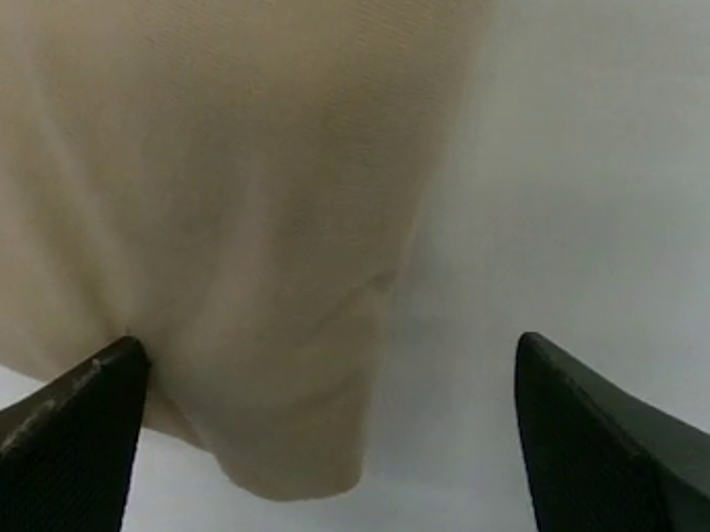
Is the t-shirt located at (176, 64) set back farther from the camera than point (547, 178)? (yes/no)
no
What is the distance between point (302, 234) and the t-shirt located at (176, 64), measured point to point? Report lengths in mm. Leave out the unit.
35
distance from camera to point (221, 514)? Report lengths in mm. Leave out the unit.
205
Quick one: depth of point (535, 168)? Report lengths in mm. Leave out the unit.
160
Could you tell me how far apart point (547, 178) and point (289, 425) really are? Report lengths in mm. Leave out the unit.
69
I'd like the distance from the camera to point (527, 434). Report lengths in mm. Leave out the unit.
142
How far is point (554, 100) from where the picture was taken? Report lengths in mm. Leave out the unit.
156
